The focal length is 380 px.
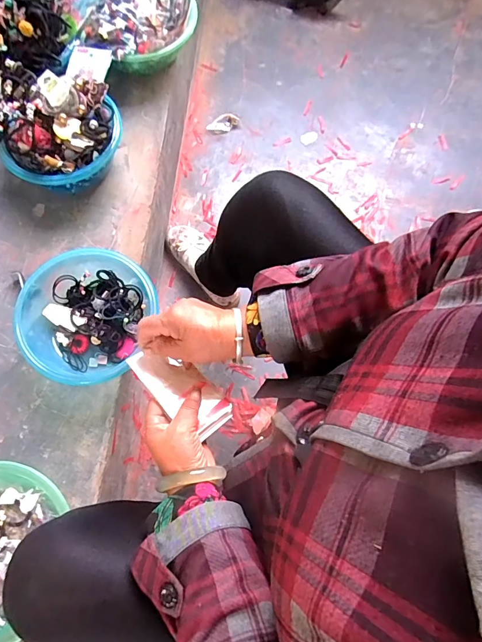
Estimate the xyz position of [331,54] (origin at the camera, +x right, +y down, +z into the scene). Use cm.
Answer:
(24.8, -74.6, 120.0)

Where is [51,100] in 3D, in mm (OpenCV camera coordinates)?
(-332, -377, 672)

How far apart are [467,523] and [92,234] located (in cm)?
72.7

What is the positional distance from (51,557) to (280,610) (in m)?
0.23

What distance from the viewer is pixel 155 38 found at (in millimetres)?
795

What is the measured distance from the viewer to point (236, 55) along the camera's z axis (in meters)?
1.22

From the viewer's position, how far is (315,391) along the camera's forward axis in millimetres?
338

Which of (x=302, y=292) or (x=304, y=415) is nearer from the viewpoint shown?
(x=304, y=415)

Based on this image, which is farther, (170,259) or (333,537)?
(170,259)

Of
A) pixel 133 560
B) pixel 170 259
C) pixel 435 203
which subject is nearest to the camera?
pixel 133 560

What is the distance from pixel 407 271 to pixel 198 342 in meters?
0.20

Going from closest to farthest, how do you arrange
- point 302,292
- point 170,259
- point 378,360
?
point 378,360 < point 302,292 < point 170,259

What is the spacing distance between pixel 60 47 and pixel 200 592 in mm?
936

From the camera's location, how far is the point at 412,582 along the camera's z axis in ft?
0.56

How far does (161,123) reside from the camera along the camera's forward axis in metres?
0.83

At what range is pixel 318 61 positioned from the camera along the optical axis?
1.19 m

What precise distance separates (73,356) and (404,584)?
58.8 centimetres

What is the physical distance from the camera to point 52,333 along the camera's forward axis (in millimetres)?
641

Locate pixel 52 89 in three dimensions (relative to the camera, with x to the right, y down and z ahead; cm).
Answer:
(-32.9, -39.3, 67.0)

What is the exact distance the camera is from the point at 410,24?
1285 millimetres

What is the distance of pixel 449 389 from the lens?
202mm

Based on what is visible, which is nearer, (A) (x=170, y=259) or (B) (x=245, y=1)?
(A) (x=170, y=259)

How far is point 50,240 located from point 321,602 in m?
0.73
